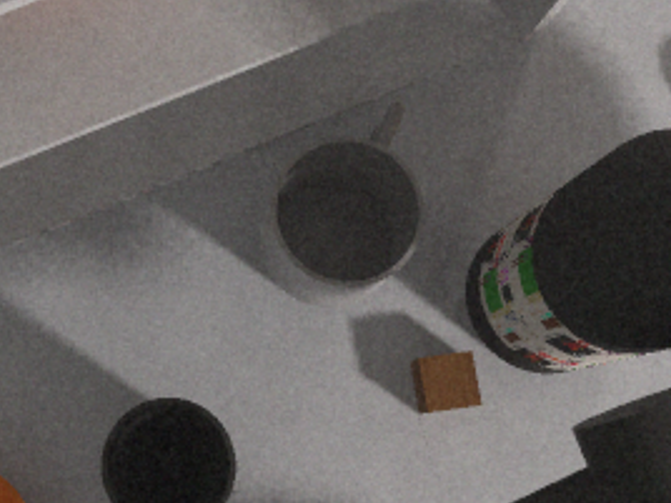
Question: Estimate how far the cup near (169, 466) lies from pixel (1, 46) in the physical scene. Tell me briefly.
Answer: Measured point to point, pixel (1, 46) and the cup near (169, 466) are 0.280 metres apart.

Question: Which is further off, pixel (153, 261) or pixel (557, 301)? Tell me briefly.
Answer: Between pixel (153, 261) and pixel (557, 301), the object deeper in the scene is pixel (153, 261).

Question: I need to know which of pixel (1, 46) and the cup near (169, 466) is farther from the camera. Tell me briefly.
Answer: For pixel (1, 46) versus the cup near (169, 466), the deeper object is the cup near (169, 466).

Question: Depth estimate for pixel (399, 334), please. Tell me briefly.
Answer: The camera sees pixel (399, 334) at a depth of 0.815 metres.

Question: Estimate how far from the lens pixel (153, 474) is. Tell me briefly.
Answer: In camera coordinates, pixel (153, 474) has a depth of 0.784 metres.

